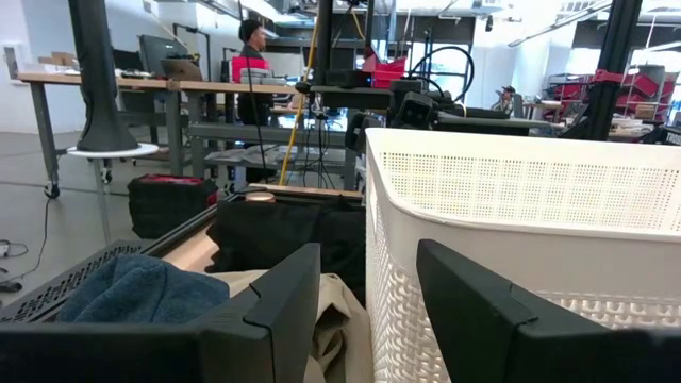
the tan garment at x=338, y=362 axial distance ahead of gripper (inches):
5.0
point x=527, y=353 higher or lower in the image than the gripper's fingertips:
lower
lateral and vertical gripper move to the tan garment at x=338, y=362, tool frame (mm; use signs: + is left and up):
(14, -174)
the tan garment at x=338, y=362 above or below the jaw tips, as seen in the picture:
below
